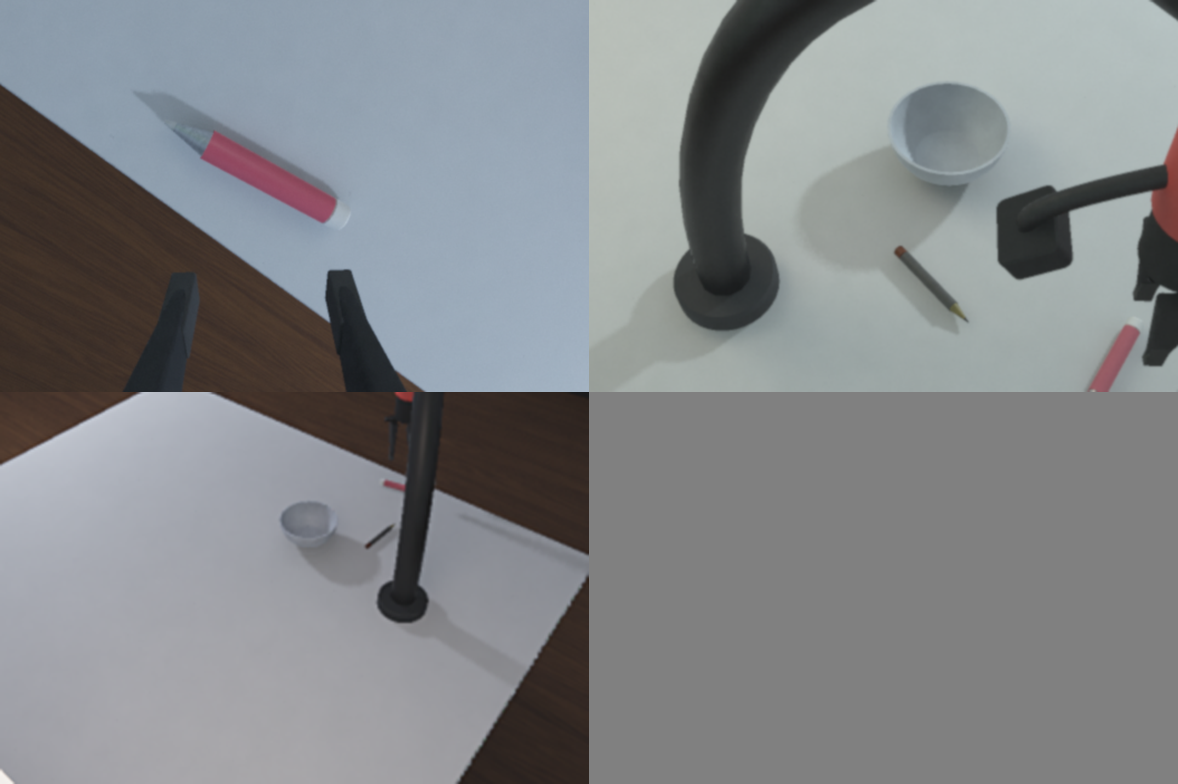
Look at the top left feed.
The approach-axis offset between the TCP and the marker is 6.1 centimetres.
